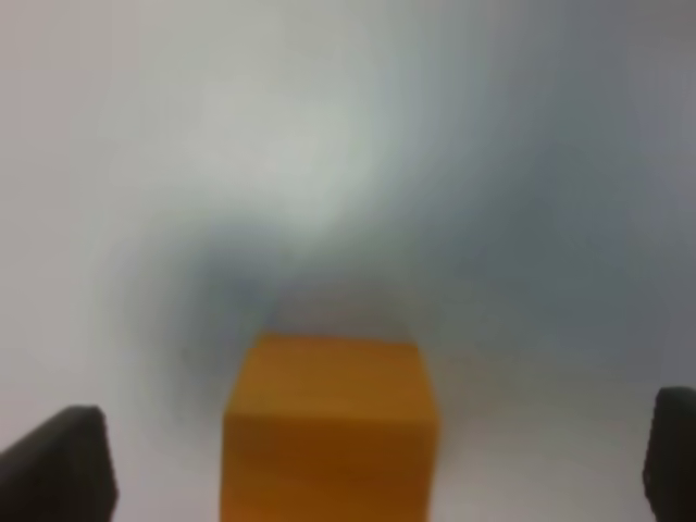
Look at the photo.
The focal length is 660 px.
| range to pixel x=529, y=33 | 0.137 m. |
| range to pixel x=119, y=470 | 0.170 m. |
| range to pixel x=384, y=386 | 0.133 m. |
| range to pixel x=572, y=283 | 0.153 m. |
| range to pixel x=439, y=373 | 0.161 m. |
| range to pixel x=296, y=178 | 0.150 m. |
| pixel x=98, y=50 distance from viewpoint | 0.144 m. |
